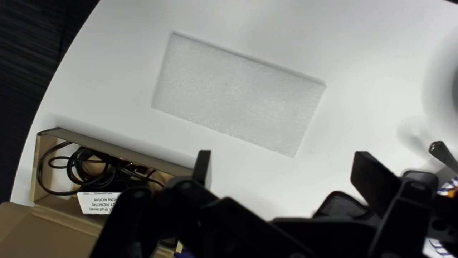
Compute the real length of the white foam.
232 mm
Width of the white foam please.
116 mm
What depth does the camera see the white foam at?
389 mm
